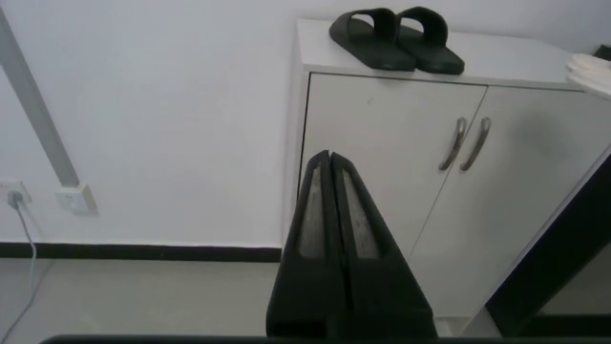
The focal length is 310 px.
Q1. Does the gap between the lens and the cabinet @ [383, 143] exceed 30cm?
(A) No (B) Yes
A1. B

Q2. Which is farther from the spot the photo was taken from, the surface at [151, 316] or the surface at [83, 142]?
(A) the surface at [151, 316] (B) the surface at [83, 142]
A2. A

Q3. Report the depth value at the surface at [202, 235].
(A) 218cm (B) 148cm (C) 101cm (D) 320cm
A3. C

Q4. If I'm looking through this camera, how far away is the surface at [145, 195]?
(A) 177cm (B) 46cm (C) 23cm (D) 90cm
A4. D

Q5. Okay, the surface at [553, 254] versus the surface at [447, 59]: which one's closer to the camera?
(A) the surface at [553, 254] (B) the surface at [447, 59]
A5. B

